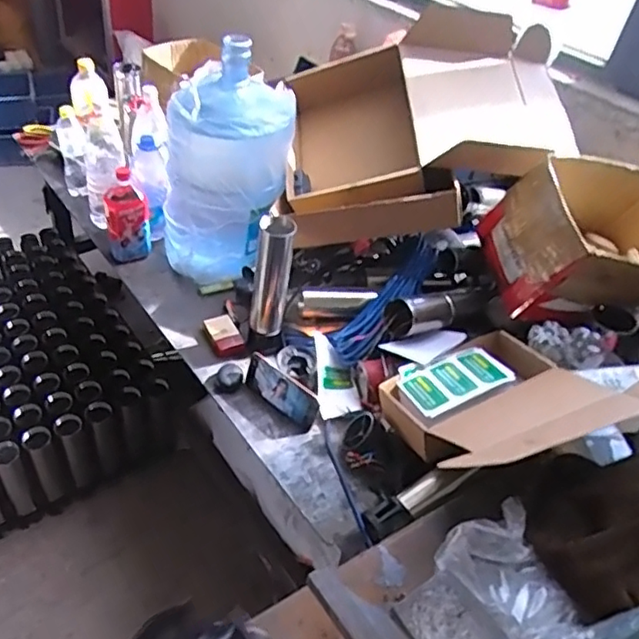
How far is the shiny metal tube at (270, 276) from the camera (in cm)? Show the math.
Edge pixels: (279, 215), (266, 337)
Physical size ≈ 23.0 cm
Apparent size = √((279 − 266)² + (337 − 215)²) = 123 px
Focal length ≈ 610 px
Distance from the camera = focal length × physical size / apparent size = 610 × 23.0 / 123 = 114.1 cm
